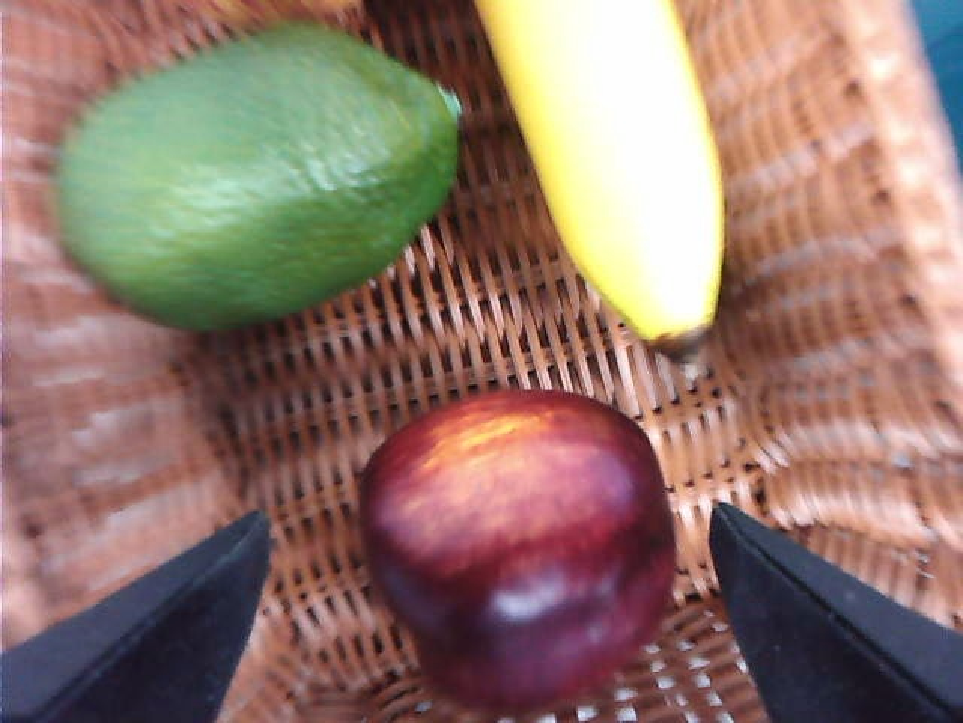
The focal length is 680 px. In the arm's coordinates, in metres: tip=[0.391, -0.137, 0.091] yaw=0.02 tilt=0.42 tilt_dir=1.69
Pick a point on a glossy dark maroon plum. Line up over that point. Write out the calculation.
Glossy dark maroon plum: at (519, 547)
Where the gripper would land: (498, 525)
Gap right in the picture ~ 0.004 m
Gap up in the picture ~ -0.003 m
Picture right, in the arm's axes = (cos(yaw), sin(yaw)) = (cos(0.02), sin(0.02)) = (1.000, 0.020)
Picture up, in the arm's axes = (-sin(yaw), cos(yaw)) = (-0.020, 1.000)
Move = gap right * picture right + gap up * picture up = 0.004 * (1.000, 0.020) + (-0.003) * (-0.020, 1.000) = (0.004, -0.003) m
Target = tip + move = (0.391, -0.137) + (0.004, -0.003) = (0.395, -0.140) m
Distance to move = sqrt(0.004**2 + (-0.003)**2) = 0.005 m
Lined up already (within 0.02 m)? 0.005 < 0.02, so yes
